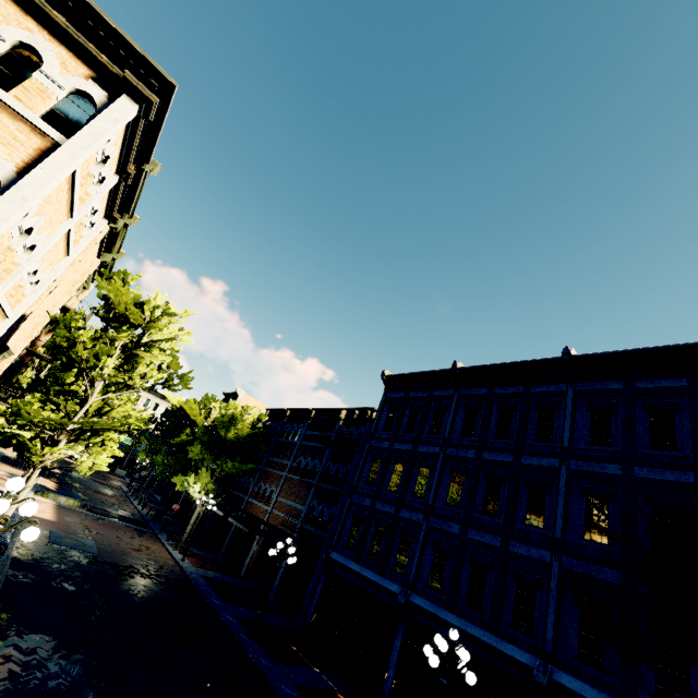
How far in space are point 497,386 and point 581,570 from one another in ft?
23.8

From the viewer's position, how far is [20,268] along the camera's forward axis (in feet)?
26.9

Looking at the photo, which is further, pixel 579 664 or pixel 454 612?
pixel 454 612

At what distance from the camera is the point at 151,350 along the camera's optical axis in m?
17.6

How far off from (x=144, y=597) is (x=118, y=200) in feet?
48.9

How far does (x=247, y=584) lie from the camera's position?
2116 centimetres

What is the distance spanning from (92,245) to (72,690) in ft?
52.9

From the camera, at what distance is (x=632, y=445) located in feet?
35.7

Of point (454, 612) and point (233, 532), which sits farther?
point (233, 532)

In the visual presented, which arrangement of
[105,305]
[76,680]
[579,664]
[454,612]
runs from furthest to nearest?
1. [105,305]
2. [454,612]
3. [579,664]
4. [76,680]

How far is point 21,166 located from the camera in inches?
245

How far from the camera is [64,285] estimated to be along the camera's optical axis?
59.6ft

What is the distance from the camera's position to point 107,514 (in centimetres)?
2467

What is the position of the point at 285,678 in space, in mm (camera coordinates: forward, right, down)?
(11688, -2137, 11048)

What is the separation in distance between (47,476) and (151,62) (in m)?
34.5

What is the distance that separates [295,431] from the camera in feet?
92.6

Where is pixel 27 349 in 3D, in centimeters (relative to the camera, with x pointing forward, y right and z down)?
(1986, -1828, 3)

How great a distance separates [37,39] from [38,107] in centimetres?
135

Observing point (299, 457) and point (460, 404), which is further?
point (299, 457)

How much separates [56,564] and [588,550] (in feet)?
61.9

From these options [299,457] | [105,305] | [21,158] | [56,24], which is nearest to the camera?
[21,158]

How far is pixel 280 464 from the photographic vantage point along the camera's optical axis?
27062mm

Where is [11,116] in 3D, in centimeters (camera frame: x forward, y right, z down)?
(623, -603, -416)
